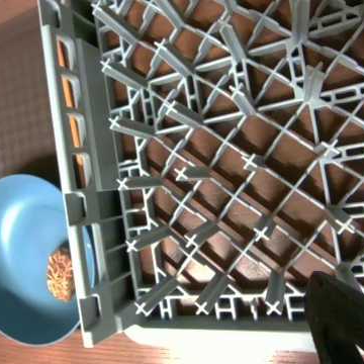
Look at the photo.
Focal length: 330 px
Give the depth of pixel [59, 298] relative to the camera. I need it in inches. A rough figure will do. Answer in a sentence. The camera sees pixel [59, 298] at a depth of 15in.
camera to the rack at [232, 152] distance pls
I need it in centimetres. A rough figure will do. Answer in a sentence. In camera coordinates, the rack at [232, 152] has a depth of 33cm.
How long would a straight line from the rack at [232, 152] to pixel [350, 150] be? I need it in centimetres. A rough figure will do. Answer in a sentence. As the crow flies, the rack at [232, 152] to pixel [350, 150] is 10cm.
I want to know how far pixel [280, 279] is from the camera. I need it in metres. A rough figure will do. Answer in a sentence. From the viewpoint of this photo, pixel [280, 279] is 0.30m away.
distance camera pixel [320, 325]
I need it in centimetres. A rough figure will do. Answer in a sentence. Looking through the camera, pixel [320, 325] is about 9cm away.
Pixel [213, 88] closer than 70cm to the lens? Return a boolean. true
